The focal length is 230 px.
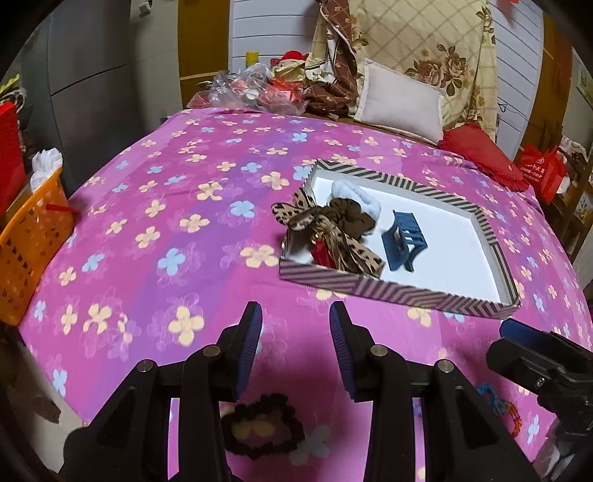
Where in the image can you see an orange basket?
(29,245)

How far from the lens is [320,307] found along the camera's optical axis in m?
0.227

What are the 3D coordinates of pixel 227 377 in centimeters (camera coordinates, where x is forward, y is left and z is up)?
(6.8, 2.4, -4.5)

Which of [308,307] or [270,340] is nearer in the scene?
[270,340]

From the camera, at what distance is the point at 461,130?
69.3 cm

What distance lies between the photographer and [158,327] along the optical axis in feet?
0.633

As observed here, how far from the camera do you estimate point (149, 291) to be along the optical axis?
0.719 feet

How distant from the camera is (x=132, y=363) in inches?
6.36

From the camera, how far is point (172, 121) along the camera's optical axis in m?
0.556

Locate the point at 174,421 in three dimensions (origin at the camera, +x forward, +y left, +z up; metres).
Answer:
(0.134, 0.107, -0.150)

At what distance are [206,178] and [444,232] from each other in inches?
16.58

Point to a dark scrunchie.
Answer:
(260, 426)

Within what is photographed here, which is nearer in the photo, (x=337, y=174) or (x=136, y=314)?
(x=136, y=314)

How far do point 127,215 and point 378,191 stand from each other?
17.08 inches

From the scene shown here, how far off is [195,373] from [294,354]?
0.143 meters

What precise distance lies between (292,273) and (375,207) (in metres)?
0.132

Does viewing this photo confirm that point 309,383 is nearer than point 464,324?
Yes

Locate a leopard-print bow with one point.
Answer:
(314, 223)

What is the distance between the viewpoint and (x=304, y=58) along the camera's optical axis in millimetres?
790

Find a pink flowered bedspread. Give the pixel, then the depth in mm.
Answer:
(155, 230), 283 mm

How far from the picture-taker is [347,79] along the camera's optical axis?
2.473ft

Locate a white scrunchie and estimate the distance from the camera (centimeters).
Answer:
(357,194), 28.2 centimeters

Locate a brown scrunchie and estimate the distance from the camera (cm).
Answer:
(350,216), 25.1 cm
